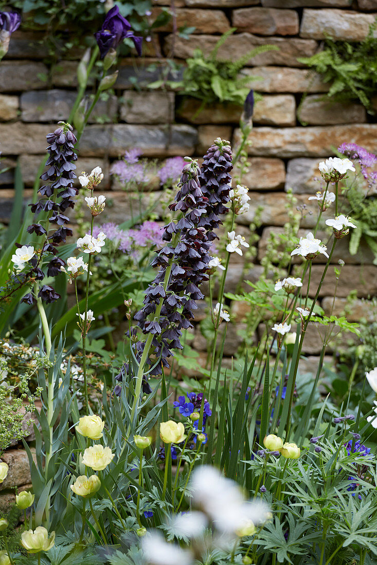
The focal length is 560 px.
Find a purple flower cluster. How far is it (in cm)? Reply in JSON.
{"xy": [54, 207], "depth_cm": 89.2}
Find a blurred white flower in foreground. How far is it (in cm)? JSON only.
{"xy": [225, 502], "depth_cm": 53.0}
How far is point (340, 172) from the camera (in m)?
0.808
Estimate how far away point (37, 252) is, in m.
0.884
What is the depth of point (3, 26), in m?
1.182
